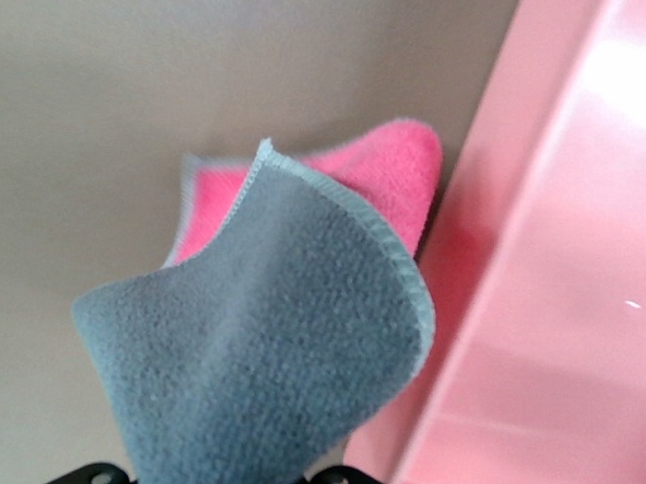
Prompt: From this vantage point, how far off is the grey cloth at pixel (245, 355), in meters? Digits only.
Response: 0.105

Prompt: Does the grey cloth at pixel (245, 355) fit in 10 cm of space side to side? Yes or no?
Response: Yes

